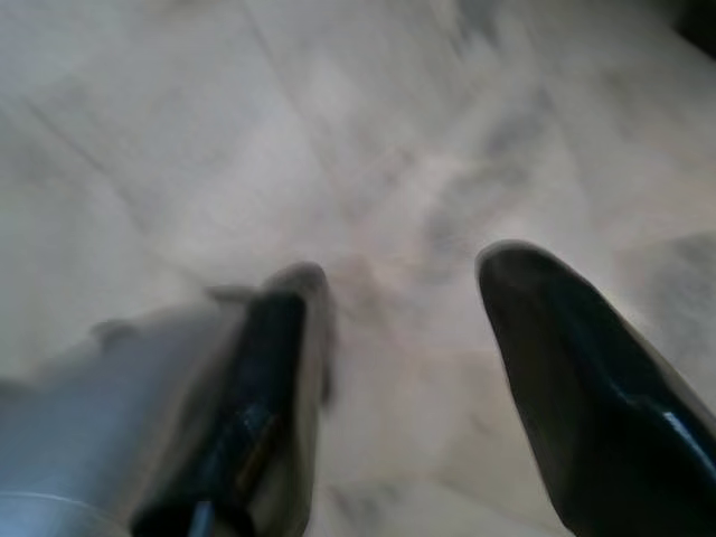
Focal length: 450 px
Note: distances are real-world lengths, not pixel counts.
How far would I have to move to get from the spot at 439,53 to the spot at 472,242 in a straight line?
27.6 cm.
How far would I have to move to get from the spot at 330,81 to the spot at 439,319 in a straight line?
37.5 cm.
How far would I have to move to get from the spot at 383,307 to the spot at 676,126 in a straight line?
62.1 cm.
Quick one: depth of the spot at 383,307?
64.3 cm.
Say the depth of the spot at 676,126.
77.7 cm.
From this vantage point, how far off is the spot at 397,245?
63.9 cm.
